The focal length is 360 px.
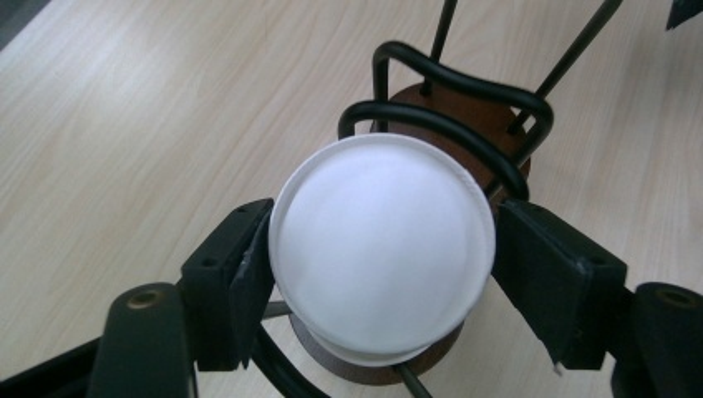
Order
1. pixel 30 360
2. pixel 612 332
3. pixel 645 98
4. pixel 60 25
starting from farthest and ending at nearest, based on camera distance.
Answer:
pixel 60 25 → pixel 645 98 → pixel 30 360 → pixel 612 332

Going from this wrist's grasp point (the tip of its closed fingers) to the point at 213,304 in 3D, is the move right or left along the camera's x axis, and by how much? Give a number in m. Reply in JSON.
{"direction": "left", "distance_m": 0.035}

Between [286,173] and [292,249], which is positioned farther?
[286,173]

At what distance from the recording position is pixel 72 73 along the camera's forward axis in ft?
0.935

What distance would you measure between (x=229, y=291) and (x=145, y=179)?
0.223 m

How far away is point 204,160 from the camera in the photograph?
25.5cm

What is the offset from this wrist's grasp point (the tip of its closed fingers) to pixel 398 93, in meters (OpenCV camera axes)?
(0.023, -0.082, 0.139)

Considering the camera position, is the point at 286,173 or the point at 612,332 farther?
the point at 286,173

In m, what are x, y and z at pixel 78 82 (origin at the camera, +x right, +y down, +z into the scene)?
(-0.216, -0.093, 0.282)

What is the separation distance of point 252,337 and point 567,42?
0.313 metres

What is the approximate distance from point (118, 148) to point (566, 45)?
345 millimetres

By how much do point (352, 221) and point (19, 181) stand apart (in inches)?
11.54

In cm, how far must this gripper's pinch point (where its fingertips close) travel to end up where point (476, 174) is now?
13.8

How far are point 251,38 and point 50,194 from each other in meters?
0.186

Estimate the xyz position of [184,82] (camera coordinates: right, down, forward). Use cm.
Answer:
(-13.0, -9.1, 27.8)

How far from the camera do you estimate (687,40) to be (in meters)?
0.271

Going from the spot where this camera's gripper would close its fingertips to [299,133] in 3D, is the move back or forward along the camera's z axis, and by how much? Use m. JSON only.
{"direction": "forward", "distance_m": 0.146}

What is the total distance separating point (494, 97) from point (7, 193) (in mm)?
321

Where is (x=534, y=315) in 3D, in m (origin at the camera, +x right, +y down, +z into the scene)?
(0.041, 0.026, 0.081)

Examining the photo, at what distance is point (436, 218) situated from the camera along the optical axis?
83 millimetres

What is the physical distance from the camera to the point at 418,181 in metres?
0.086

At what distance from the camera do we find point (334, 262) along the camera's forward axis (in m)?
0.081

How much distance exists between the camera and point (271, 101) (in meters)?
0.269

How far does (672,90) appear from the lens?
25.8 centimetres

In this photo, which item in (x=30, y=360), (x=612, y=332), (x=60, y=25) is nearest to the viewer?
(x=612, y=332)

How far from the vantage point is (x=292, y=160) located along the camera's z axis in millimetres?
252

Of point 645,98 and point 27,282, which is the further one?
point 645,98
